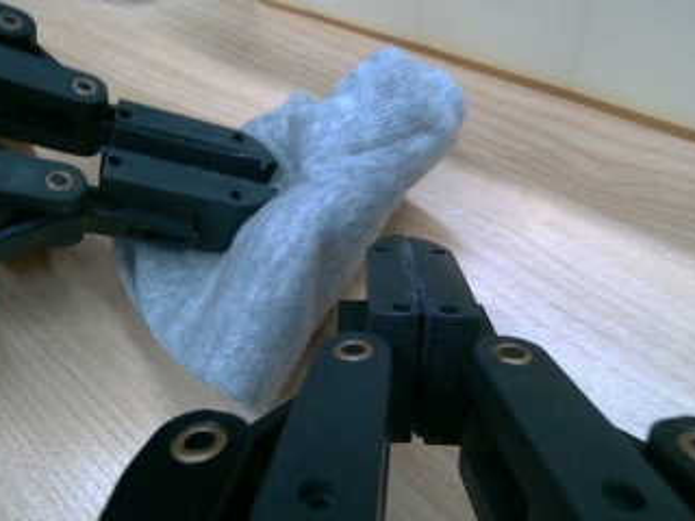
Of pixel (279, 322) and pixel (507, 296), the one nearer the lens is pixel (279, 322).
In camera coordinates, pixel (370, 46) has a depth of 7.5 in.
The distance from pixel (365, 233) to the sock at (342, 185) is 0.4 in.
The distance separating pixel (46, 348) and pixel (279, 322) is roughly 3.3 in.
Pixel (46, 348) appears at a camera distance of 5.4 in.
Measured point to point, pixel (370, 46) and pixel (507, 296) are 4.8 in apart.
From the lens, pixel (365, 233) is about 3.7 in away.
